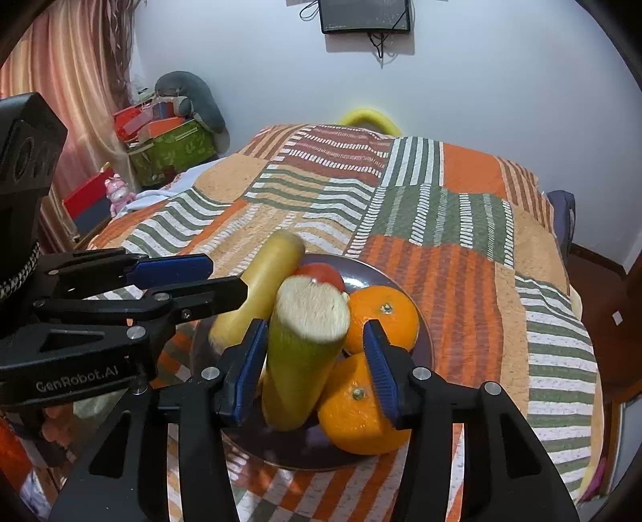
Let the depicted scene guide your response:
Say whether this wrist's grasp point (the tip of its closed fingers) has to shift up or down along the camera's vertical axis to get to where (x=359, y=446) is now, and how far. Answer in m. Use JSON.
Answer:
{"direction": "down", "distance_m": 0.065}

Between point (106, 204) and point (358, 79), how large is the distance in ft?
4.069

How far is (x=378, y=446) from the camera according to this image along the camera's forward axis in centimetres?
10.9

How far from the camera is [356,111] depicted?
3.378 feet

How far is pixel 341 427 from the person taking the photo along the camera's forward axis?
116 millimetres

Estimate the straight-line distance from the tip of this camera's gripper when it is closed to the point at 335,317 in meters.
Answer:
0.036

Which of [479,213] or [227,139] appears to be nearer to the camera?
[479,213]

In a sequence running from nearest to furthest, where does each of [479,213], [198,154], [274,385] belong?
1. [274,385]
2. [479,213]
3. [198,154]

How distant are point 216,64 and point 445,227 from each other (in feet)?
5.119

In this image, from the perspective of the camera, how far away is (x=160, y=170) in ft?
3.838

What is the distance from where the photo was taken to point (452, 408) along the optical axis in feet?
0.198

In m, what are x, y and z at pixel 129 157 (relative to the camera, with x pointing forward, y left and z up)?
(1.186, 1.218, 0.716)

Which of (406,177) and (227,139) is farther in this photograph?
(227,139)

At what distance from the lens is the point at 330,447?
0.437ft

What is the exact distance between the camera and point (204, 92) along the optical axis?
109.3 cm

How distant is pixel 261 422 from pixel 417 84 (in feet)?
4.115

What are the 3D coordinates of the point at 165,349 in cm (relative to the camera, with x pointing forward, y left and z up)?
(19.2, 13.8, -7.8)

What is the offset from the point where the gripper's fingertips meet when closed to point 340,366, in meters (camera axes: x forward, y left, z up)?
(0.011, -0.015, -0.024)

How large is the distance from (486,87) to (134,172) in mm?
2070

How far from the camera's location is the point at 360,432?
0.109 meters

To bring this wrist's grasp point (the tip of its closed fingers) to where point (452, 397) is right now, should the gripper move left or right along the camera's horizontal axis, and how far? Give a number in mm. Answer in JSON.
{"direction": "right", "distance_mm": 45}

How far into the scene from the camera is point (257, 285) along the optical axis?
0.193m

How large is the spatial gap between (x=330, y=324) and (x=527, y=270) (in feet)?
0.998

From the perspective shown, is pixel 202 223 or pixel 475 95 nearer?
pixel 202 223

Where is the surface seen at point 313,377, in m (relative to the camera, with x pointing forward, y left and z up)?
(0.103, 0.000, -0.050)

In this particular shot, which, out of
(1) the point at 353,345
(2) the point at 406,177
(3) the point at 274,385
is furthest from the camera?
(2) the point at 406,177

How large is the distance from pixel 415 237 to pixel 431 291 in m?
0.083
